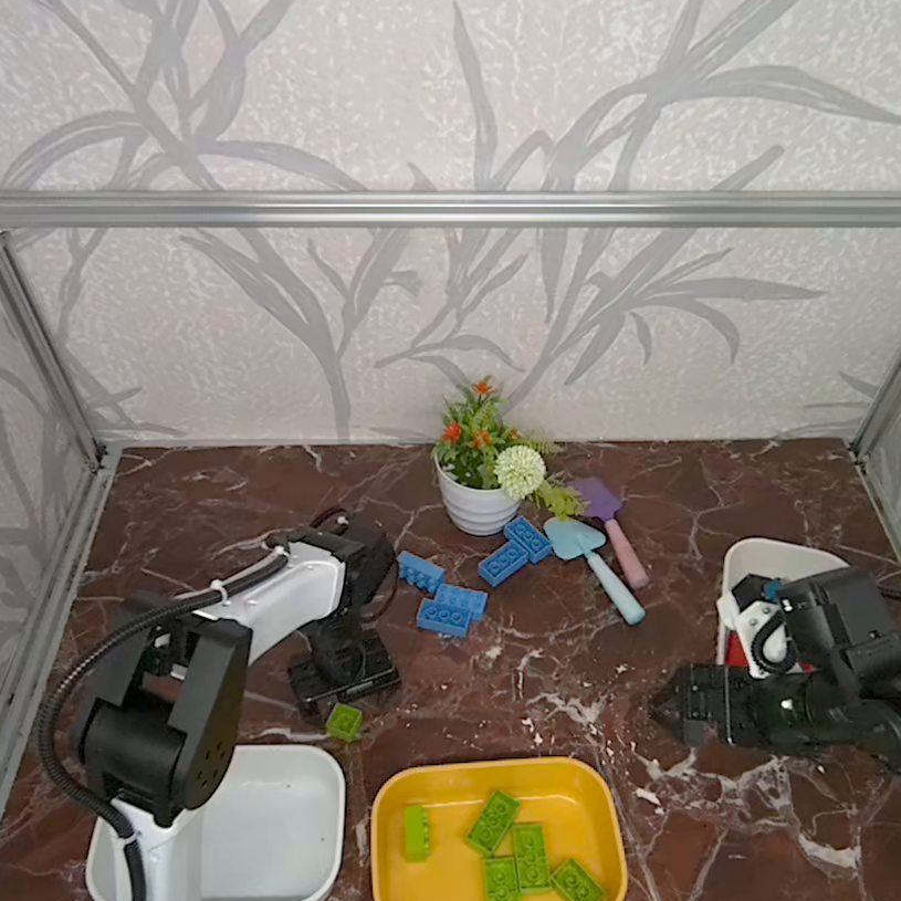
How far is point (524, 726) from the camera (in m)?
0.95
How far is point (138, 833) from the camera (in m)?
0.56
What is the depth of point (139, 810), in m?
0.55
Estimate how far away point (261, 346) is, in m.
1.14
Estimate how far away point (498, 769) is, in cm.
92.3
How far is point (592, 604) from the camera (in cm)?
105.2
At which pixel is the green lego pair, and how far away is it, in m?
(573, 880), 0.815 m
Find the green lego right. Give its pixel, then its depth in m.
(489, 827), 0.851 m
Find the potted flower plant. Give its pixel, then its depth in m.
(489, 470), 1.013 m
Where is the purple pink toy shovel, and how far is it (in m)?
(599, 500), 1.162 m
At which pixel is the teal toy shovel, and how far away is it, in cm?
(569, 540), 109.7 cm
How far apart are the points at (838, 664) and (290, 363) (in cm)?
83.8
